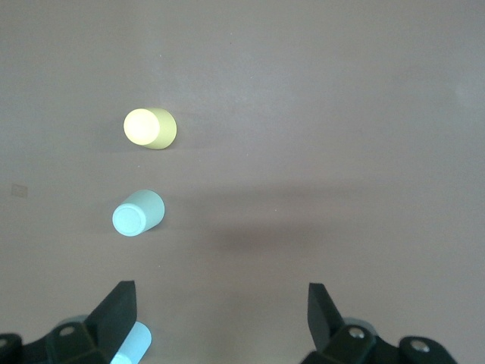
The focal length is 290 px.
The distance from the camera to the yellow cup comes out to 457 millimeters.
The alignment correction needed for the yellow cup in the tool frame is 133 millimeters to the left and 112 millimeters up.
